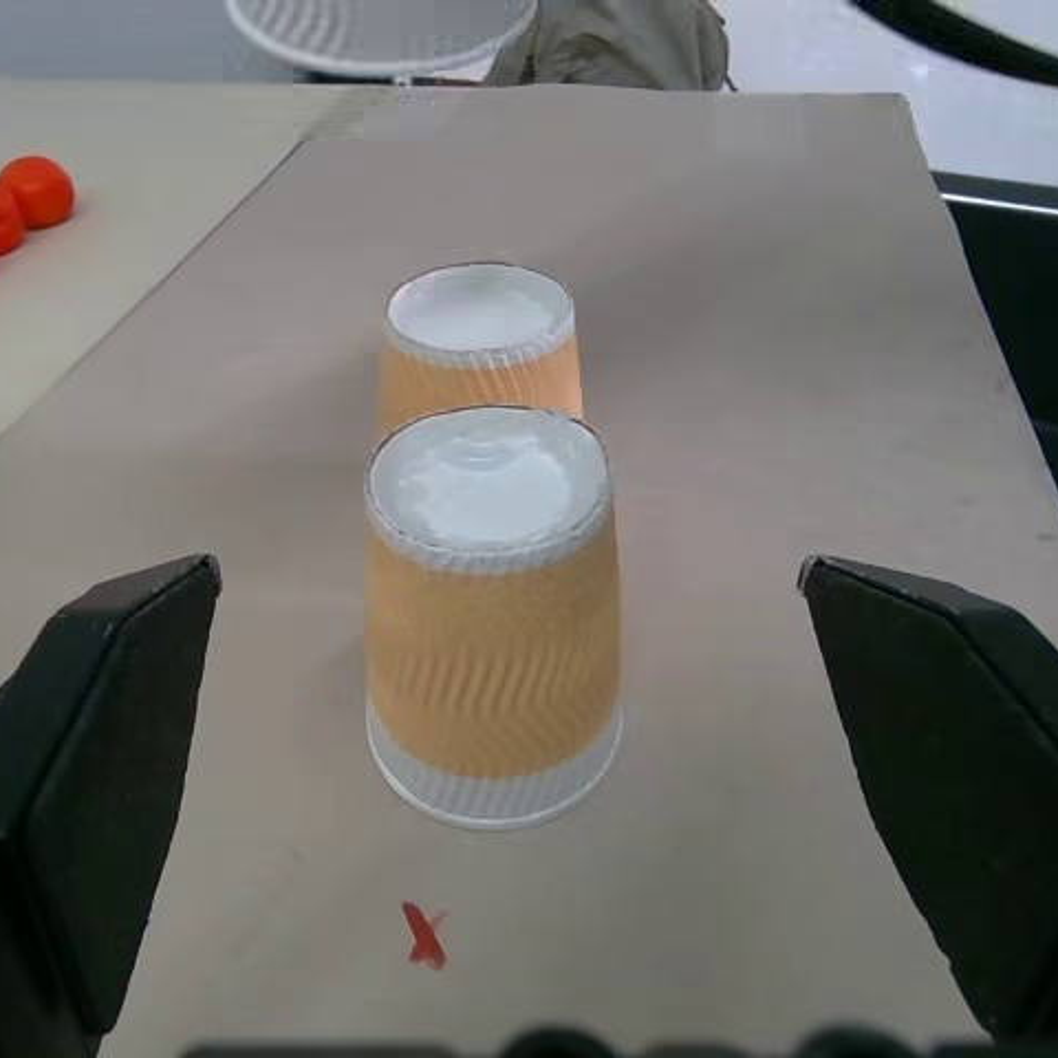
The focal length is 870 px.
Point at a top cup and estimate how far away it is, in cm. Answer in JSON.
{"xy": [474, 331], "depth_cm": 22.4}
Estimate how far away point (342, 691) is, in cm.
24.3
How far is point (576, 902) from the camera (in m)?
0.195
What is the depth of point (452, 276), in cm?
24.6
